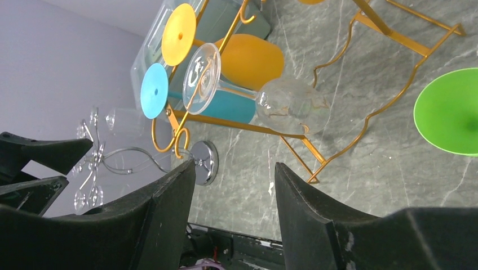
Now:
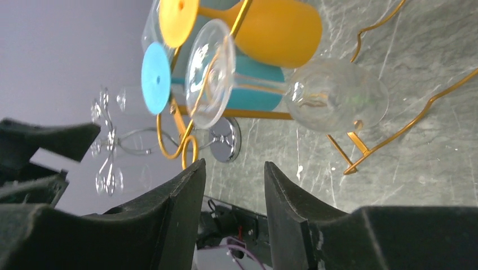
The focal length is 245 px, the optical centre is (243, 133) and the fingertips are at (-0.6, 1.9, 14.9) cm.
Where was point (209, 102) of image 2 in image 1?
[200, 97]
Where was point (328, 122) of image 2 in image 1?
[285, 123]
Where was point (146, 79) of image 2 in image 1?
[146, 92]
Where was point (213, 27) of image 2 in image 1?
[207, 48]
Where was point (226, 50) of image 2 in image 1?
[215, 62]
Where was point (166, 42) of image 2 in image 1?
[165, 62]
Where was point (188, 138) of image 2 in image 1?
[181, 130]
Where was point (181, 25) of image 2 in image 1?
[179, 50]
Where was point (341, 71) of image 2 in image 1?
[295, 86]
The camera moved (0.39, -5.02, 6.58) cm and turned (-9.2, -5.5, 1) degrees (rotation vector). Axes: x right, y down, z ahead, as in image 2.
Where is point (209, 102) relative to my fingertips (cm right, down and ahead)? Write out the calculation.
Same point in image 1: (200, 97)
Lens distortion: small
With the camera's turn undone = (200, 97) rotated by (9.2, 5.5, -1) degrees = (222, 57)
Parallax in y = 57 - 102 = -45 px
Pixels from centre = 57 - 133 = -76 px
Depth = (focal length * move down - pixels from centre * move ahead) / parallax = (245 * (-5.02) - (-76) * 6.58) / (-45) = (-1229.9 - (-500.08)) / (-45) = -729.82 / (-45) = 16.2 cm
Right of the camera = (x - centre x) * depth / focal length = (209 - 243) * 16.2 / 245 = -2.2 cm
Down from the camera = (y - centre y) * depth / focal length = (102 - 133) * 16.2 / 245 = -2.0 cm
Offset = (right, down, depth) - fingertips = (-2.2, -2.0, 16.2) - (-0.6, 1.9, 14.9) = (-1.6, -3.9, 1.3) cm
Would the fingertips close on that exact spot? no
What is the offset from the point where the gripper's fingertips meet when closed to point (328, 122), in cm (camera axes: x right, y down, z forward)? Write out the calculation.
Same point in image 1: (285, 123)
Lens distortion: small
With the camera's turn undone = (285, 123) rotated by (9.2, 5.5, -1) degrees = (310, 81)
Parallax in y = 81 - 122 = -41 px
Pixels from centre = 81 - 133 = -52 px
Depth = (focal length * move down - pixels from centre * move ahead) / parallax = (245 * (-5.02) - (-52) * 6.58) / (-41) = (-1229.9 - (-342.16)) / (-41) = -887.74 / (-41) = 21.7 cm
Right of the camera = (x - centre x) * depth / focal length = (328 - 243) * 21.7 / 245 = 7.5 cm
Down from the camera = (y - centre y) * depth / focal length = (122 - 133) * 21.7 / 245 = -1.0 cm
Offset = (right, down, depth) - fingertips = (7.5, -1.0, 21.7) - (-0.6, 1.9, 14.9) = (8.1, -2.9, 6.8) cm
Would the fingertips close on that exact spot? no
